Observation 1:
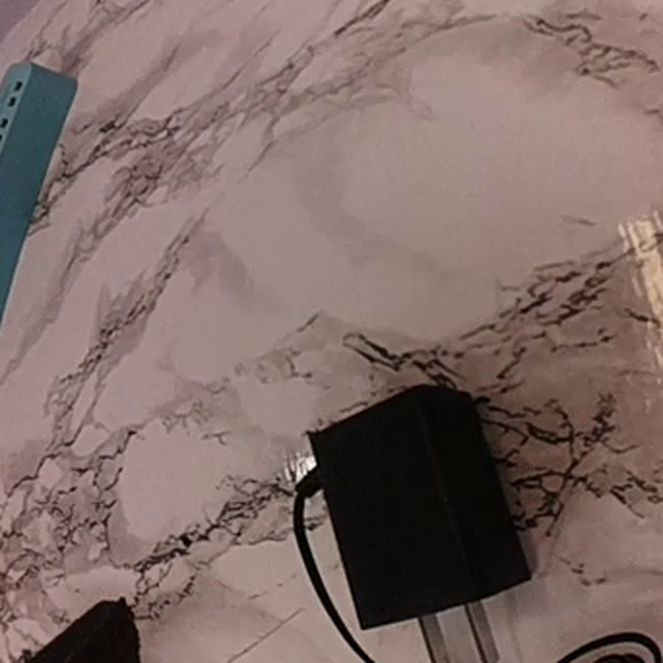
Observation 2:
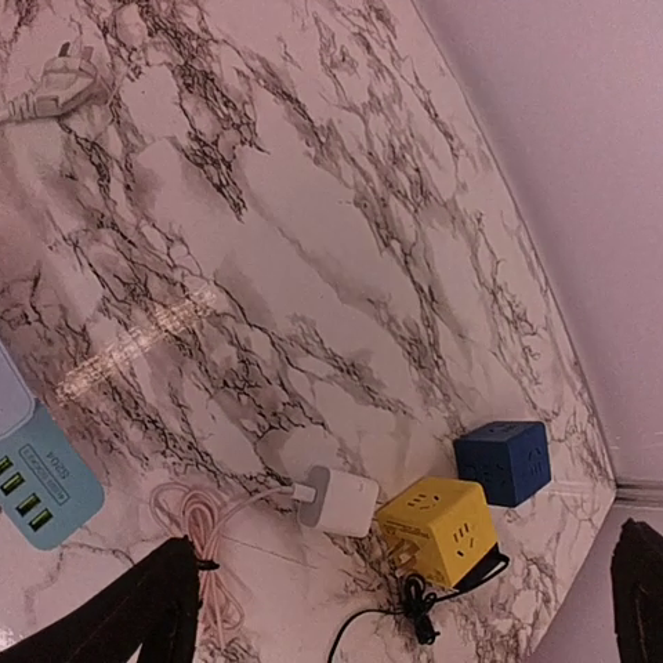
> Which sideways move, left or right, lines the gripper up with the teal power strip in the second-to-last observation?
left
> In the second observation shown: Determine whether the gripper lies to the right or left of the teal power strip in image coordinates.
right
